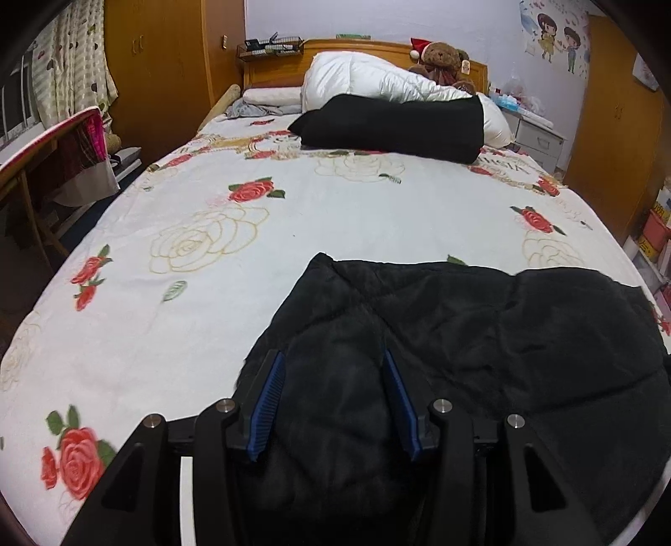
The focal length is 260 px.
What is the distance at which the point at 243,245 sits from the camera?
1.053 feet

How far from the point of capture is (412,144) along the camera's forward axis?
568 mm

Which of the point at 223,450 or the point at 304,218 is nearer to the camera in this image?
the point at 223,450

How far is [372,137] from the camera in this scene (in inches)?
22.34

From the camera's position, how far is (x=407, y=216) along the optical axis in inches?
14.53

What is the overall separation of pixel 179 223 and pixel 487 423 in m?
0.460

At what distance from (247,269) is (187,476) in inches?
8.87

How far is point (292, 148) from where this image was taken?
0.612 m

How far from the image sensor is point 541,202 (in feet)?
1.543

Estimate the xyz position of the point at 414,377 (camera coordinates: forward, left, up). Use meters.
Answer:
(0.093, -0.032, -0.034)

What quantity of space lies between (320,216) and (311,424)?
309 millimetres

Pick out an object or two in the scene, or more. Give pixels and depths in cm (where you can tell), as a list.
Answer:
- teddy bear (443,61)
- black quilted jacket (482,319)
- rose-print bed sheet (336,219): 36.0 cm
- black pillow (394,126): 55.0 cm
- white duvet (369,80): 68.9 cm

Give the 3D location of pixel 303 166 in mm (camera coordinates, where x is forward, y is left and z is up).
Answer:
(511, 60, 265)

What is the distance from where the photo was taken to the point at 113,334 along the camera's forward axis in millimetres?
219

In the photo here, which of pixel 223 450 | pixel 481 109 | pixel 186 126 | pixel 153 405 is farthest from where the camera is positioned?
pixel 186 126

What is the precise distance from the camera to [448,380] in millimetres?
125

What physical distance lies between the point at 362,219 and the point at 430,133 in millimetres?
421

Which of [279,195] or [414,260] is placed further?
[279,195]
